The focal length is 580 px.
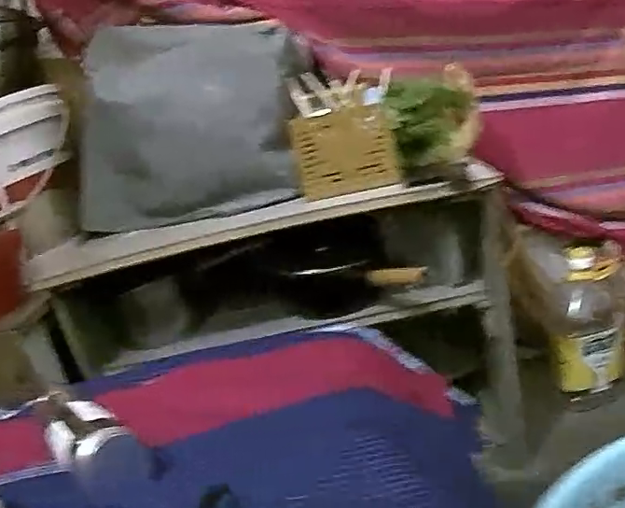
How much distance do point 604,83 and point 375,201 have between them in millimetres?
762

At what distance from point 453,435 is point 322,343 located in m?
0.160

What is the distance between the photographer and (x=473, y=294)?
907 millimetres

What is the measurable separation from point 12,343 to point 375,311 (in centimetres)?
59.3

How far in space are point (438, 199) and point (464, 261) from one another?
0.110 m

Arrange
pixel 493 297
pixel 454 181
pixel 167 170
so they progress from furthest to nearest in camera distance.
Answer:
pixel 167 170, pixel 493 297, pixel 454 181

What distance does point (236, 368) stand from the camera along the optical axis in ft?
1.659

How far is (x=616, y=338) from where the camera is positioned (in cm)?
104.6

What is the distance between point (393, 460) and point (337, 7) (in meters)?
1.028

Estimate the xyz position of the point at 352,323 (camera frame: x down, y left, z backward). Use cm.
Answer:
(11.3, -6.4, -93.3)

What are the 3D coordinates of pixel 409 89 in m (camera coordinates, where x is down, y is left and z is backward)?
(-0.304, -0.167, -1.015)

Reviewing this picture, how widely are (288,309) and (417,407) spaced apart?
2.052 feet

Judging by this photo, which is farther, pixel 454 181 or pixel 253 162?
pixel 253 162

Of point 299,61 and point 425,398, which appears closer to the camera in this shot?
point 425,398

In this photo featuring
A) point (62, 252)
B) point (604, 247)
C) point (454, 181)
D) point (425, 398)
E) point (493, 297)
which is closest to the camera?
point (425, 398)

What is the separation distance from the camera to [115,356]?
3.356ft

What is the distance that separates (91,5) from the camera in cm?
117.4

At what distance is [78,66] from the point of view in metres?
1.228

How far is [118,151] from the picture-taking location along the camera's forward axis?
100.7cm

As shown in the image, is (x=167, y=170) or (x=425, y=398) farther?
(x=167, y=170)

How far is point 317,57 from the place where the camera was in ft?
3.814

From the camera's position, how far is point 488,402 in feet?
3.480

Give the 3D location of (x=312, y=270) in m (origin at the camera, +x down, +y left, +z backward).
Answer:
(0.026, 0.001, -0.916)
